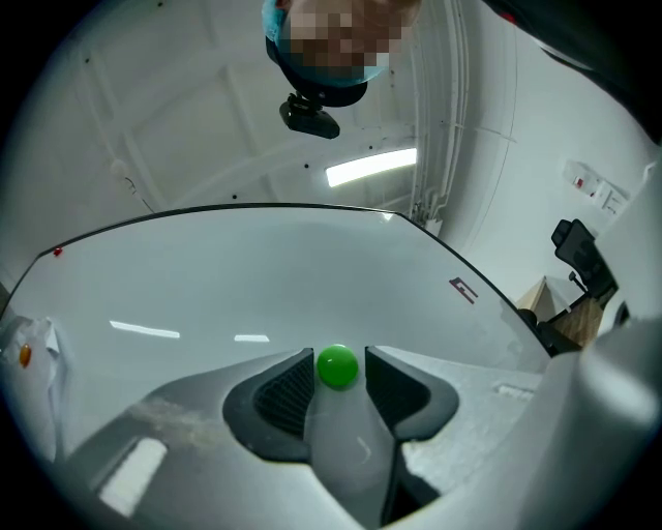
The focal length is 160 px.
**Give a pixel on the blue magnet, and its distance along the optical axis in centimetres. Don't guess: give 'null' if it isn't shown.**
null

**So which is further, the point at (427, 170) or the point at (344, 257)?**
The point at (427, 170) lies farther out.

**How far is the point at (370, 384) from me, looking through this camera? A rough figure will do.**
Looks like 9 centimeters.

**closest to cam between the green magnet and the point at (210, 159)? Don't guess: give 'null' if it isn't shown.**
The green magnet, by the look of it.

